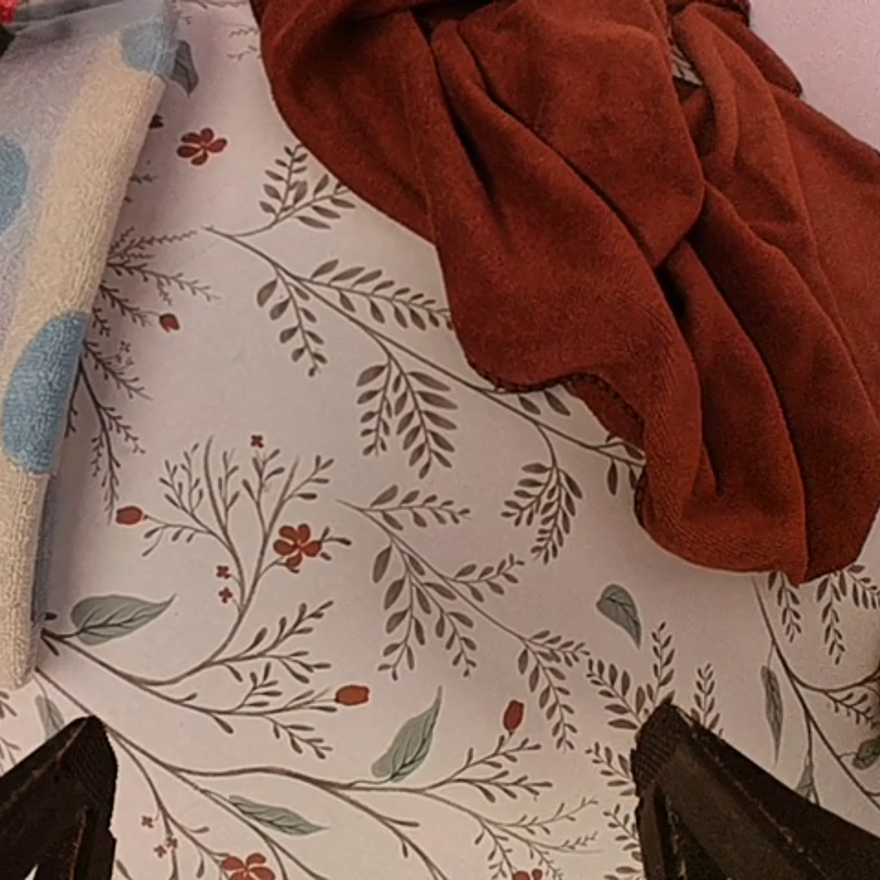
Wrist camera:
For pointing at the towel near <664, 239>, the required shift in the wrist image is up.
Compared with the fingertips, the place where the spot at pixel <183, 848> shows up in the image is lower.
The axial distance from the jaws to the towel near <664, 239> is 12.8 cm.
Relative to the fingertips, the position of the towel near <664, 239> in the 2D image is higher.
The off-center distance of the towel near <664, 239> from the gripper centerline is 9.6 cm right.
